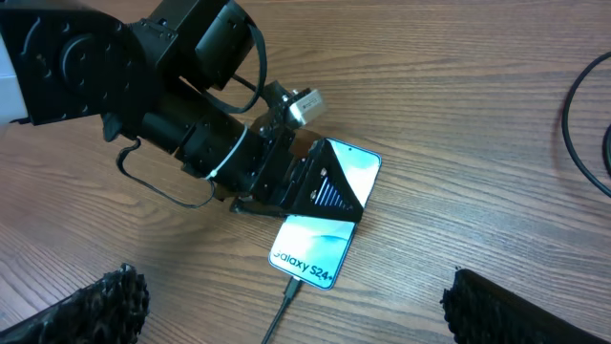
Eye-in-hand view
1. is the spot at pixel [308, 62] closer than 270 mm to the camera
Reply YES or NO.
NO.
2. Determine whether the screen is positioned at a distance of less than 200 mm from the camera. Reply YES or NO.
NO.
